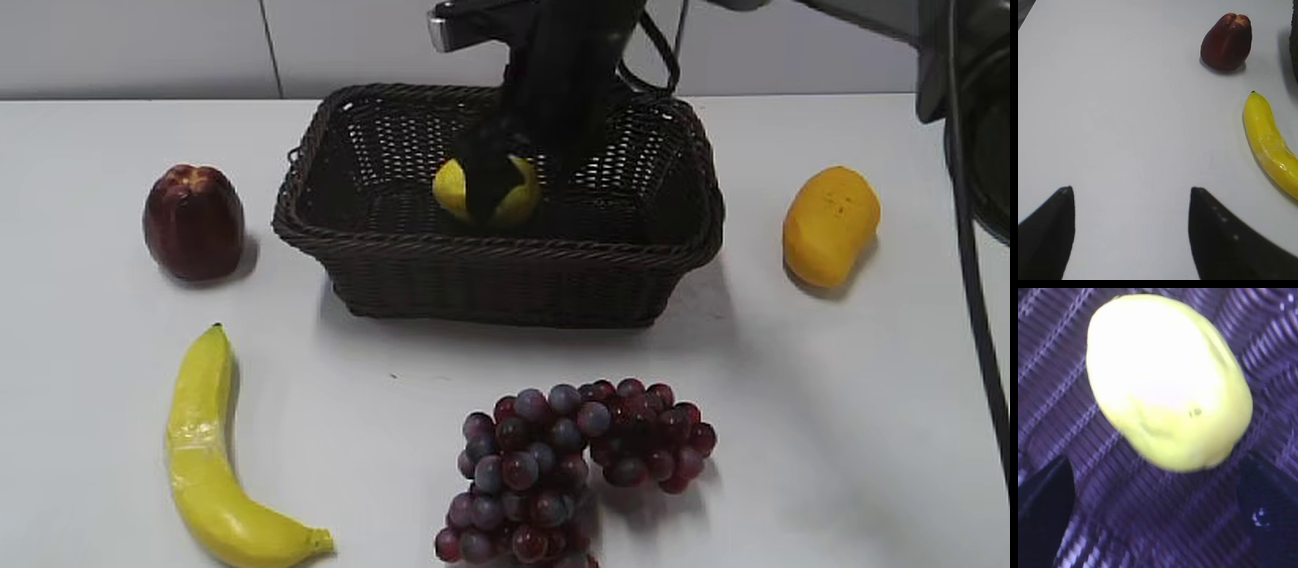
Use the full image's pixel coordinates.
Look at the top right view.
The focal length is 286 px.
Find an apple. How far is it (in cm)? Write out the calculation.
Location: (1227, 41)
Endpoints: (1208, 31), (1249, 52)
Apparent span = √((1249 − 1208)² + (52 − 31)²) = 46 px
Physical span ≈ 6.2 cm
Depth = focal length × physical span ÷ apparent span = 286 × 6.2 ÷ 46 = 38.5 cm
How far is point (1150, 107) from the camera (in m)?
0.376
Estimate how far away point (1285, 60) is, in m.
0.440
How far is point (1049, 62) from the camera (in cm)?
43.0
